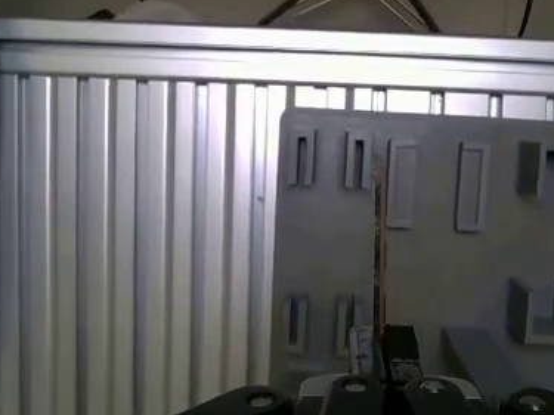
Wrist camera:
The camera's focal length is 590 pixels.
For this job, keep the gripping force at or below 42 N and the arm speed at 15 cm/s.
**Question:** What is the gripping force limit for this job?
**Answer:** 42 N

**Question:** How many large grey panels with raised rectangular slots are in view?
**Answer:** One

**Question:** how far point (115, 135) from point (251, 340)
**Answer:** Around 16.8 centimetres

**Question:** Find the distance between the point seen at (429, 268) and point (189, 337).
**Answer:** Around 17.1 centimetres

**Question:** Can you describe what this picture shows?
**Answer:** A grey panel with raised rectangular slots sits against a ridged silvery metal surface, with dark gripper parts at the bottom edge.

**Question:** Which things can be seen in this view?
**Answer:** Ridged silvery metal surface, grey panel with raised slots, black gripper parts

